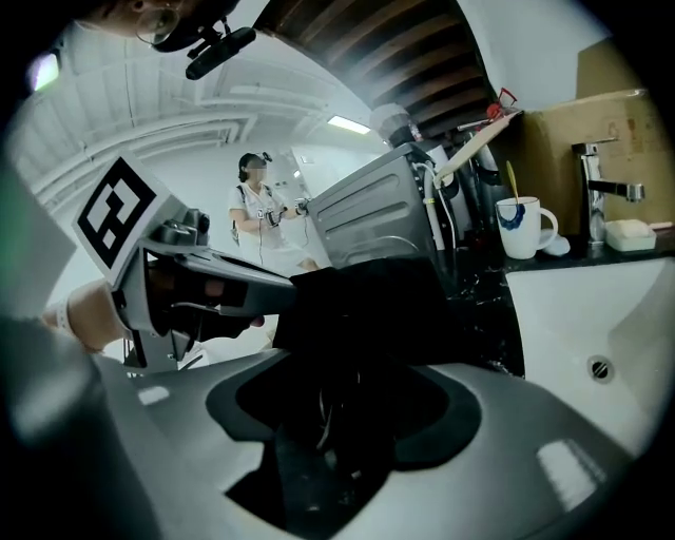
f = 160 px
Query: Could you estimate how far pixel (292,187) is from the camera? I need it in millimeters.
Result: That's 2106 mm.
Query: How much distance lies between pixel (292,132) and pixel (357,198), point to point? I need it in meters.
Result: Approximately 2.608 m.
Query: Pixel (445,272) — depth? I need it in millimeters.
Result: It's 257 mm away.
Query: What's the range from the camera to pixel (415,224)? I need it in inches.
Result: I'd estimate 18.7 in.
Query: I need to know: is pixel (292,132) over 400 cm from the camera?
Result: no
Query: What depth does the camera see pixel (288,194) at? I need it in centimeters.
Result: Looks like 204.5 cm.
